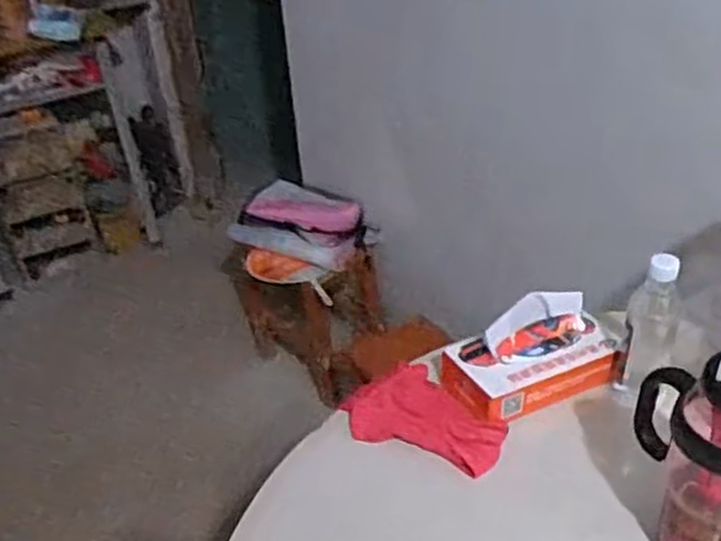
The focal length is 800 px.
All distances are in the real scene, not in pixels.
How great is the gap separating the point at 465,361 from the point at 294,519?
278mm

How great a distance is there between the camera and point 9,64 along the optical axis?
238.4 cm

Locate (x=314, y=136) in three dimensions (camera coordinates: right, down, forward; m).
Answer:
(-0.104, -0.310, 2.090)

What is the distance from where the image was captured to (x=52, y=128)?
255.7 centimetres

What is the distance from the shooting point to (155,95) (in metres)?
2.788

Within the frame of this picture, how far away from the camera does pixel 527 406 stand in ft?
3.018

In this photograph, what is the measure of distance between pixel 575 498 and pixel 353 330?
1.220 meters

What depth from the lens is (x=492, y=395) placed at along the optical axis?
886 mm

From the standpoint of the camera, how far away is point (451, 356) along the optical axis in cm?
95.1

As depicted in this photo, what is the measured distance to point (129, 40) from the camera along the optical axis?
8.714ft

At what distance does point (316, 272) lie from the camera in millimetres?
1939

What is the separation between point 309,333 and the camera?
1981mm

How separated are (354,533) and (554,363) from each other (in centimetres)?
32.0

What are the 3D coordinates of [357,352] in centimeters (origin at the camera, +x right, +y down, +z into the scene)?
(-0.3, 21.4, 200.0)

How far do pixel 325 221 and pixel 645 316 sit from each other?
1.198m

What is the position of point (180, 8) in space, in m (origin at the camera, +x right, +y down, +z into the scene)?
(-0.541, -0.777, 2.742)
